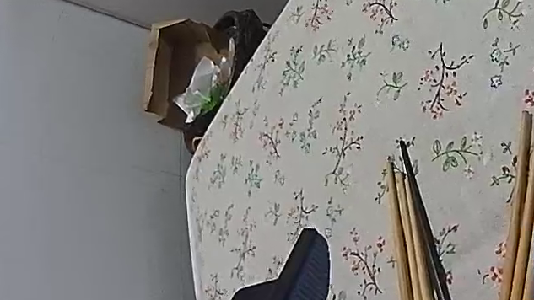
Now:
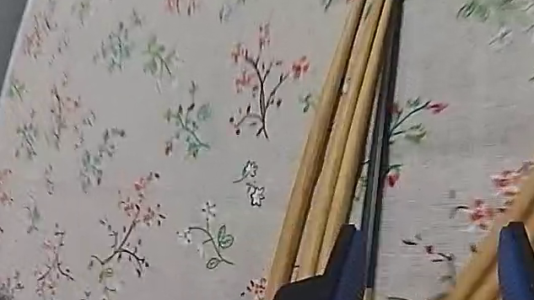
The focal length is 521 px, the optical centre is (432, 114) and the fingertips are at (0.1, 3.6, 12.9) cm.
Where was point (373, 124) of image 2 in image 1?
[427, 255]
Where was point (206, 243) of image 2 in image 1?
out of view
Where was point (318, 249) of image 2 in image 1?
out of view
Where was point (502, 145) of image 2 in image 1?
[493, 231]
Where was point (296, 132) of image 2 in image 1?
[393, 281]
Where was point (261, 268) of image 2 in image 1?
out of view
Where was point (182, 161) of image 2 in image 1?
out of view
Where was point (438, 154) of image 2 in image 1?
[465, 254]
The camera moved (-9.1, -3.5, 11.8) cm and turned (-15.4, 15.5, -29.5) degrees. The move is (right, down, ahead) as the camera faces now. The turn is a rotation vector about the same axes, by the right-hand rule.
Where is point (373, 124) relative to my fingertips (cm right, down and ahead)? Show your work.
Match in image 1: (427, 255)
Lens distortion: small
Without the rotation = (427, 255) rotated by (15.4, -15.5, 29.5) degrees = (254, 63)
Shift in x = 254 - 373 = -119 px
Pixels from centre = 254 - 432 = -178 px
Depth = (focal length * move right - pixels from centre * move ahead) / shift = (521 * (-9.1) - (-178) * 11.8) / (-119) = (-4741.1 - (-2100.4)) / (-119) = -2640.7 / (-119) = 22.2 cm
Right of the camera = (x - centre x) * depth / focal length = (373 - 432) * 22.2 / 521 = -2.5 cm
Down from the camera = (y - centre y) * depth / focal length = (124 - 114) * 22.2 / 521 = 0.4 cm
From the fingertips = (right, down, depth) - fingertips = (-2.5, 0.4, 22.2) - (0.1, 3.6, 12.9) = (-2.6, -3.2, 9.3) cm
Would closing now pinch that exact spot? no
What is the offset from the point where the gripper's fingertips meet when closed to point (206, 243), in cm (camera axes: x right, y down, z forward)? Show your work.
Match in image 1: out of view, so can't triangulate
Depth: about 23.2 cm
Right of the camera: about -11.1 cm
Down from the camera: about 6.3 cm
From the fingertips = (right, down, depth) - fingertips = (-11.1, 6.3, 23.2) - (0.1, 3.6, 12.9) = (-11.2, 2.7, 10.3) cm
Would closing now pinch that exact spot? no
